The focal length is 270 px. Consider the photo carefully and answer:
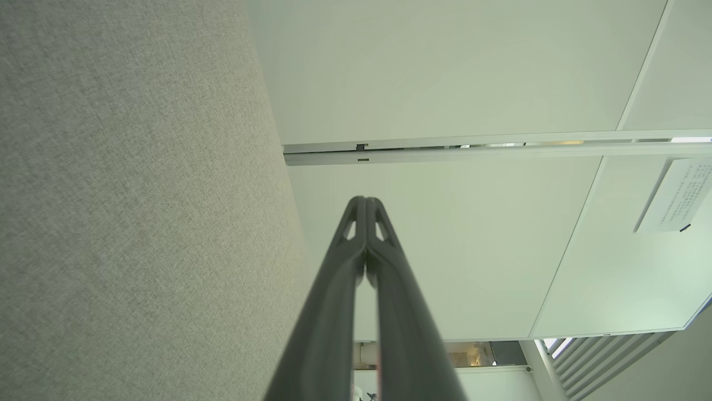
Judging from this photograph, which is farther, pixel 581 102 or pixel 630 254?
pixel 630 254

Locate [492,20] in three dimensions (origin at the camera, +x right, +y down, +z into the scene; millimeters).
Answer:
(325, -404, 621)

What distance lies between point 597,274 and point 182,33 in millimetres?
1362

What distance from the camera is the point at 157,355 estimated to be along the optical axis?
0.185m

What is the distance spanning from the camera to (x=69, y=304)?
131mm

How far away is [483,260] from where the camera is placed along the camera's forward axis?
986mm

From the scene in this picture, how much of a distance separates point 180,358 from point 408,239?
0.830 m

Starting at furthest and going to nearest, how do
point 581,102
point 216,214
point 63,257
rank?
point 581,102 → point 216,214 → point 63,257

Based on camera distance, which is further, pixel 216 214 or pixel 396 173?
pixel 396 173

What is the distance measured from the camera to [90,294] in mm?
142

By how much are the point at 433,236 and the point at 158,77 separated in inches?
35.71

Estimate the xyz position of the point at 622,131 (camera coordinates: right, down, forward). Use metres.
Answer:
(0.752, -0.169, 0.722)

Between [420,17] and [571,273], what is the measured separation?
103.5cm

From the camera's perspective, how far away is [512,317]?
113.5 cm

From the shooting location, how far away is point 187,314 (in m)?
0.213

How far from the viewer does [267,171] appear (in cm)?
37.5

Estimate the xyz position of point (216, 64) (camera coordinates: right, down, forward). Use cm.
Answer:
(-13.4, -12.4, 25.8)

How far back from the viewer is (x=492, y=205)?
86.8cm

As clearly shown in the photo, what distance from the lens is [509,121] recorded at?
29.09 inches

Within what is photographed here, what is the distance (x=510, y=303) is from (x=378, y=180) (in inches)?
30.79

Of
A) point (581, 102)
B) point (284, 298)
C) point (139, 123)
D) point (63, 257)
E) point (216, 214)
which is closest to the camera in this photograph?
point (63, 257)

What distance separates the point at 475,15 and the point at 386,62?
0.228 meters

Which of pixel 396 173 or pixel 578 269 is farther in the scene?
pixel 578 269
